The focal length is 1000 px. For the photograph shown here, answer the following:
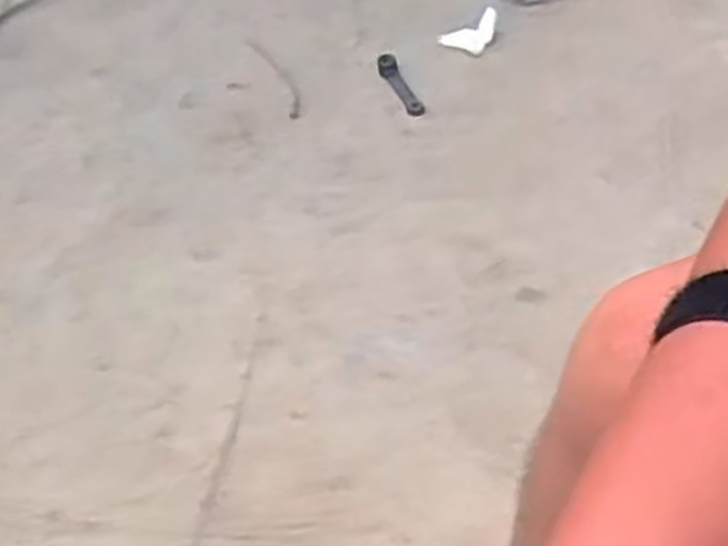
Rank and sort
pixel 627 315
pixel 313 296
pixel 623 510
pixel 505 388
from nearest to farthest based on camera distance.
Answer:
pixel 623 510 → pixel 627 315 → pixel 505 388 → pixel 313 296

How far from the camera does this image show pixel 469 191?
122.3cm

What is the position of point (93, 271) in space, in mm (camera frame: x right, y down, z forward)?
(-305, 2, 1214)

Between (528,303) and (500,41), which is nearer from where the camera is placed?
(528,303)

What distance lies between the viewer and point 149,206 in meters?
1.276

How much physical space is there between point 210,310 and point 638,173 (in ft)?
1.765

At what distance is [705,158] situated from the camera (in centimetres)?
121.8

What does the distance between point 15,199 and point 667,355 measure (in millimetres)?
1161

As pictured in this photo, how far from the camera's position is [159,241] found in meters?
1.239

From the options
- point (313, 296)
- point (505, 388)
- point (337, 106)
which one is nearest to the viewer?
point (505, 388)

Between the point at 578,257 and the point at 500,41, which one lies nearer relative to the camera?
the point at 578,257

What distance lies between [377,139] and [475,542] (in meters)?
0.583

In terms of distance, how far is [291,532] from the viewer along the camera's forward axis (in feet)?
3.048

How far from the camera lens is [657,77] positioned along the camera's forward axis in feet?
4.327

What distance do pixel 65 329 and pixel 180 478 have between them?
248mm

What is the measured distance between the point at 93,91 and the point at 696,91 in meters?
0.824

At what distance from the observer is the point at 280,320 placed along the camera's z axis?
43.82 inches

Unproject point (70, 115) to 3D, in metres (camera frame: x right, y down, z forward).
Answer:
(-0.388, -0.209, 1.445)

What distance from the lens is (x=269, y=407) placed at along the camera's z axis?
3.411ft

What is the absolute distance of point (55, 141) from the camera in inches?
55.34

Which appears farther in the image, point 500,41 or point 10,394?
point 500,41

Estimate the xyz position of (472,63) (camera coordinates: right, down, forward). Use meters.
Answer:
(0.153, -0.283, 1.381)
